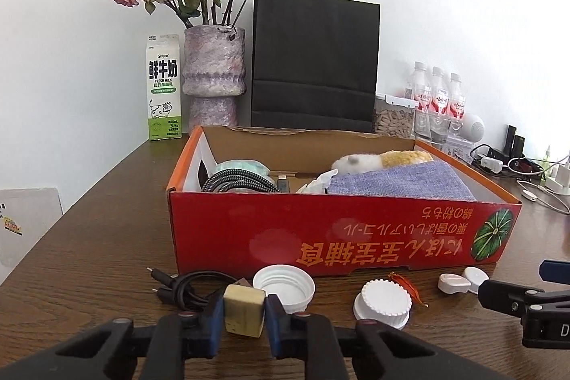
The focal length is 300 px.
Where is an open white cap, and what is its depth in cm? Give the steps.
Position in the image: (284, 285)
Opposite edges: (264, 267), (310, 302)
Size in pixels = √((310 - 264)² + (302 - 267)²) = 58 px
Actual size ≈ 4.0 cm
Depth = focal length × actual size / size in pixels = 300 × 4.0 / 58 = 20.7 cm
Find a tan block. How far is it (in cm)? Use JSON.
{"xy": [244, 315], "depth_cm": 15.5}
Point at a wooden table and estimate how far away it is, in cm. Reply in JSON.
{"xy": [95, 248], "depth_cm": 25.7}
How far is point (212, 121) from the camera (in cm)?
59.1
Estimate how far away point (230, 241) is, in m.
0.20
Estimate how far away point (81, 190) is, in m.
0.78
